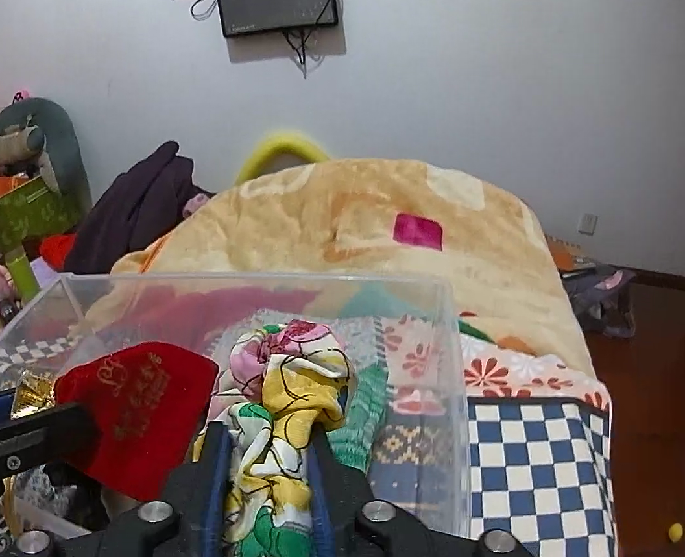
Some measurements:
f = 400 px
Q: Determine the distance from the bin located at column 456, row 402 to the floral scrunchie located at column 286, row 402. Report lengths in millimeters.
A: 65 mm
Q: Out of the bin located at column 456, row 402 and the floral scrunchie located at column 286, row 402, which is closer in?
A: The floral scrunchie is closer.
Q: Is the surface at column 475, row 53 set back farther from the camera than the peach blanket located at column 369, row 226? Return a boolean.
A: true
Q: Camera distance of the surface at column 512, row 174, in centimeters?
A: Around 145.7 cm.
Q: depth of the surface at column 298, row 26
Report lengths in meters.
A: Around 1.164 m.
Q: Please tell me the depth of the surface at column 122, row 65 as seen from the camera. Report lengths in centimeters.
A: 126.9 cm or so.
